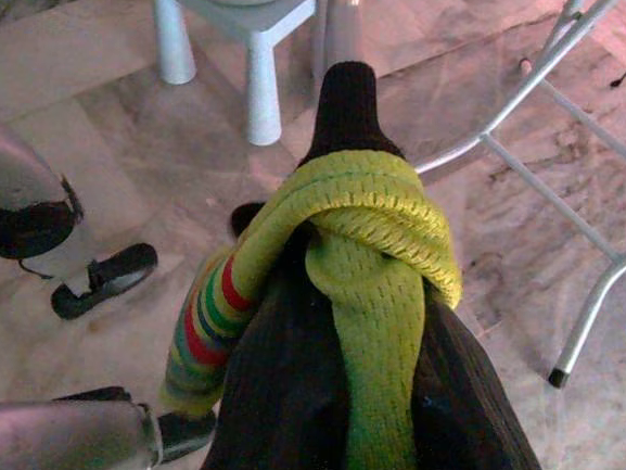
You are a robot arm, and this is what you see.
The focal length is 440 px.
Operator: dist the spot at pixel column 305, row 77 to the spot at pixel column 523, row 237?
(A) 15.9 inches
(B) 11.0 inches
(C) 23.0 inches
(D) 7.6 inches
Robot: C
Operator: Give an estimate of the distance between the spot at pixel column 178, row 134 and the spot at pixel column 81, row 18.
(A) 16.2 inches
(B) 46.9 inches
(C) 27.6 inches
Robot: A
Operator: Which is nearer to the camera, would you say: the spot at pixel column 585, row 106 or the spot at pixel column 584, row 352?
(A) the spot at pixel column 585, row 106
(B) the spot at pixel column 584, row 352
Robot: B
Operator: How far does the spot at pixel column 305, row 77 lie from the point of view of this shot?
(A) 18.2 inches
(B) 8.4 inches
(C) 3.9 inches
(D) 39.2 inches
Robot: D
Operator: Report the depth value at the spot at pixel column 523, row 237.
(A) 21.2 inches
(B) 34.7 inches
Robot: B
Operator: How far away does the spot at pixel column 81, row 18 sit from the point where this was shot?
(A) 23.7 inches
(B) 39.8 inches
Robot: B
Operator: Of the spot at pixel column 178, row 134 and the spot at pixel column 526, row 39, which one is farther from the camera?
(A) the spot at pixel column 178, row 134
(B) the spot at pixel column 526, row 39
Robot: B
